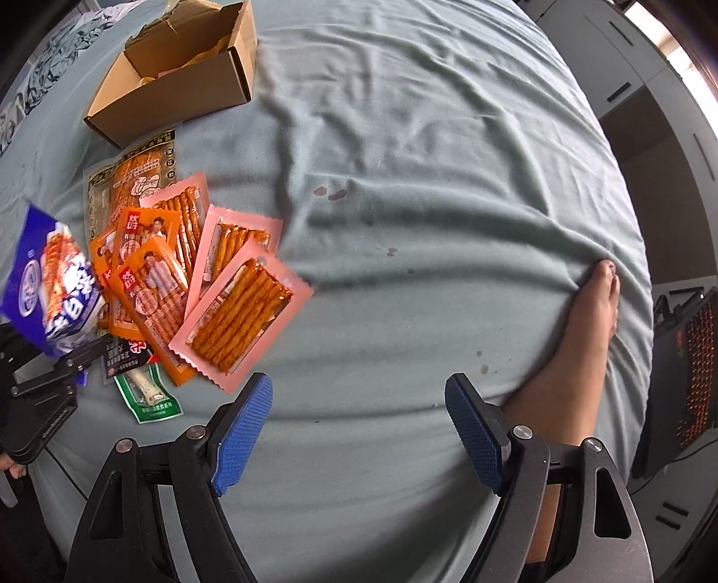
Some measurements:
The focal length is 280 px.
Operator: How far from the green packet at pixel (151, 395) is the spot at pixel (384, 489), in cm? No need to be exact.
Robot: Around 20 centimeters.
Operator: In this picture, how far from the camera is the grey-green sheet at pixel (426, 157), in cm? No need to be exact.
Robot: The camera is 21 centimeters from the grey-green sheet at pixel (426, 157).
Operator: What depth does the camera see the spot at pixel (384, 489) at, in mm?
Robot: Roughly 190 millimeters from the viewpoint.
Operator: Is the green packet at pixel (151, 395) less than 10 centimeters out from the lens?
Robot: No
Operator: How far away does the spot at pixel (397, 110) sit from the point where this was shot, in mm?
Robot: The depth is 211 millimeters.
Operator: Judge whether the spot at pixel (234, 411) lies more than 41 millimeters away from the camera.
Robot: Yes
